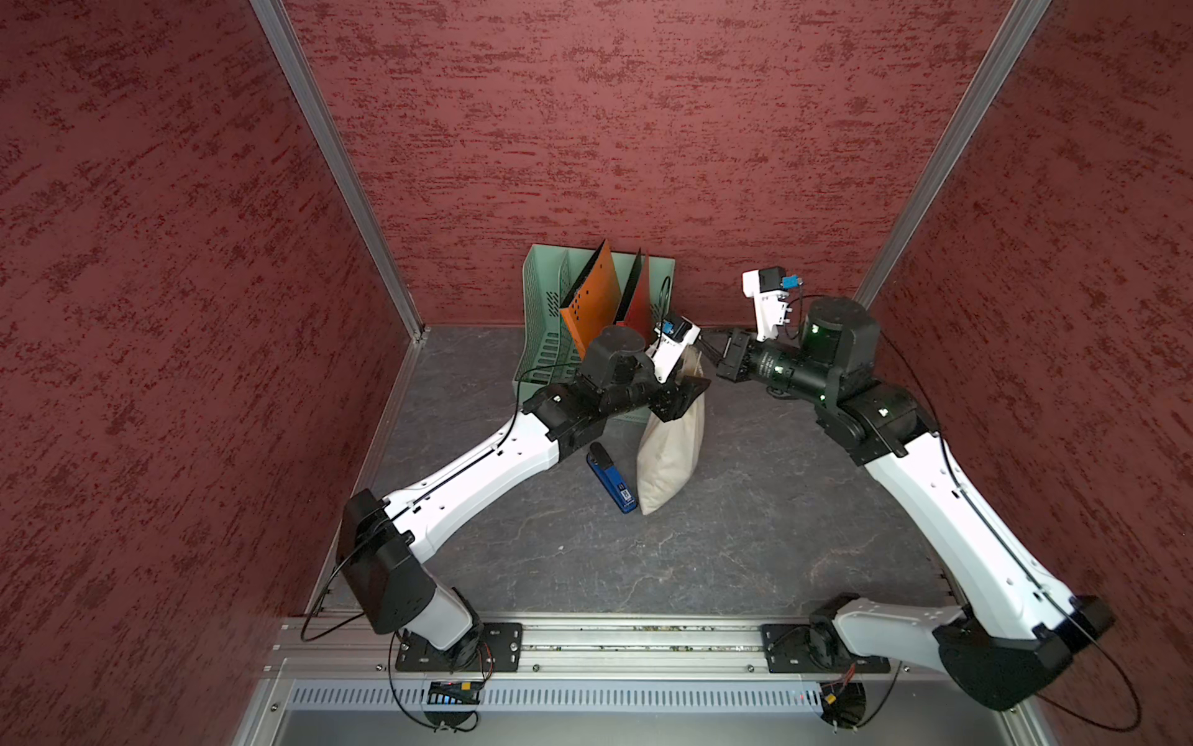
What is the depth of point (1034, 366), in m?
0.720
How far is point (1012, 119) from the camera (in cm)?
75.7
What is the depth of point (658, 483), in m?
0.839
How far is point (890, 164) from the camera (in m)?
0.919
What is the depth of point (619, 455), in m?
0.992
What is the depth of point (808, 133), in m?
0.867
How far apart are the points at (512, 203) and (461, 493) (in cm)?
72.3
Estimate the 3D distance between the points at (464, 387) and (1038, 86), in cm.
121.5
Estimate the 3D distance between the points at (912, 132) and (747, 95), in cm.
34.5
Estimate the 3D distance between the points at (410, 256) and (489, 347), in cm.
29.2
